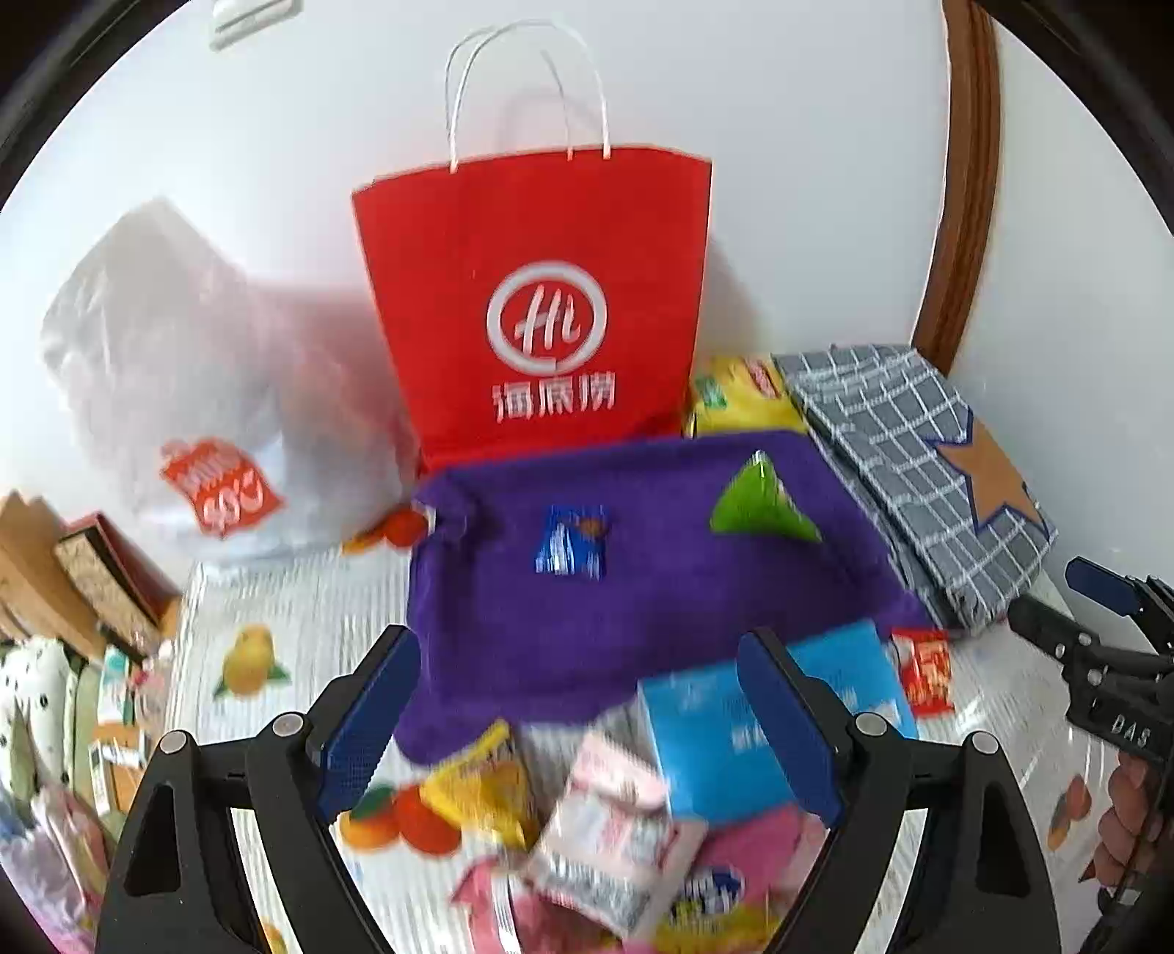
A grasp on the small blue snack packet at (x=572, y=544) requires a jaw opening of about 44 mm.
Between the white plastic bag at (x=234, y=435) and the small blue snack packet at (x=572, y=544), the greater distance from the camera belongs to the small blue snack packet.
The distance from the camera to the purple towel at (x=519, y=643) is 293 mm.
